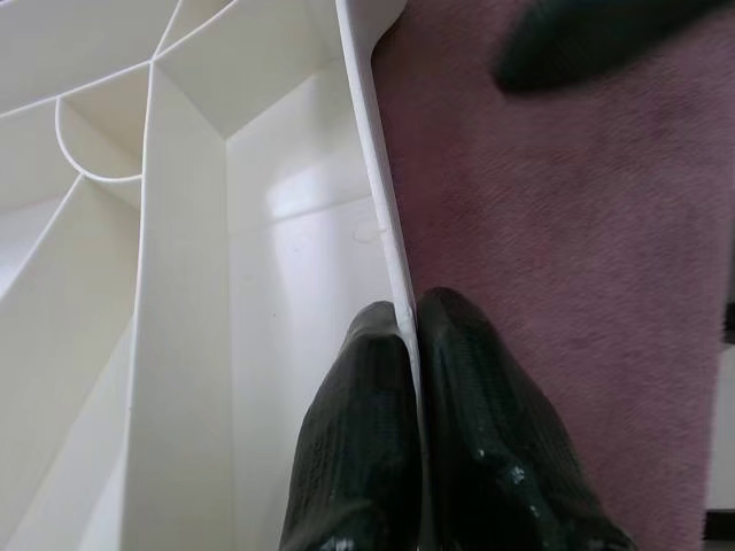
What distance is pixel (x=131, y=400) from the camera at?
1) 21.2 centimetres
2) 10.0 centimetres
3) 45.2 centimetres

2)

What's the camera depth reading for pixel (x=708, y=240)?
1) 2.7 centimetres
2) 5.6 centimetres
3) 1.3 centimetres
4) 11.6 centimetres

4)

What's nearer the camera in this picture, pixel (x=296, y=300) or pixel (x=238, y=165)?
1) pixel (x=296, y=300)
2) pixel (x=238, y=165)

1)

